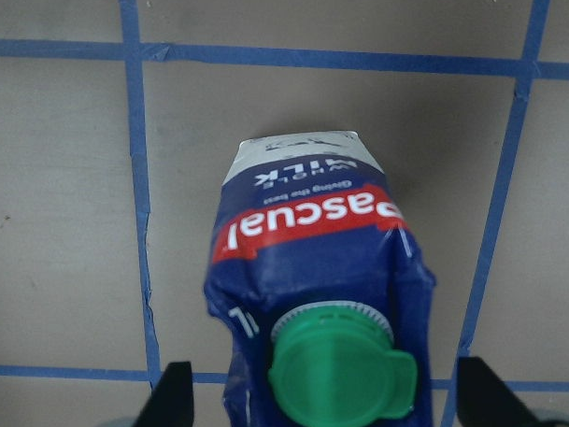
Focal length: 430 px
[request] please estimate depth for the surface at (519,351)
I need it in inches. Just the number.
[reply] 13.1
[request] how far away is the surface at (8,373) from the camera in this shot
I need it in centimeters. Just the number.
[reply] 34.4
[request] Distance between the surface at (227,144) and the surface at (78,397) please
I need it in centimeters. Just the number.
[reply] 24.4
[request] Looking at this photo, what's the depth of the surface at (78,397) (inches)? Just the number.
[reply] 13.8
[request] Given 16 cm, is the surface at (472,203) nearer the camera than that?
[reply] no
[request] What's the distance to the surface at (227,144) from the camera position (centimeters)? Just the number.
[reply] 27.8
